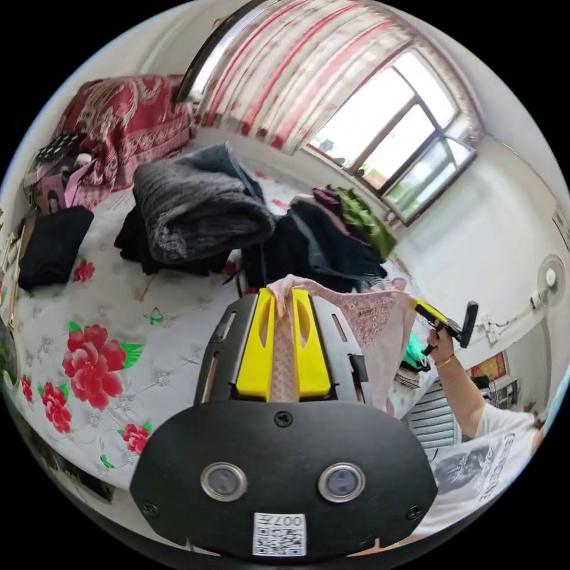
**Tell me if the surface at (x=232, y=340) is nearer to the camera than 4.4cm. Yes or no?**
no

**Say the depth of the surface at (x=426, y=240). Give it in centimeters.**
Close to 170cm.

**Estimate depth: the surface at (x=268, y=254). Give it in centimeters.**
Somewhere near 56cm.

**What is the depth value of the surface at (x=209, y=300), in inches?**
Estimated at 18in.

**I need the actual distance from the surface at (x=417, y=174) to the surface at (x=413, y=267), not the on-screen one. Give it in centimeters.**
About 125cm.

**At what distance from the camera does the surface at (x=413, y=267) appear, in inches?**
Around 75in.

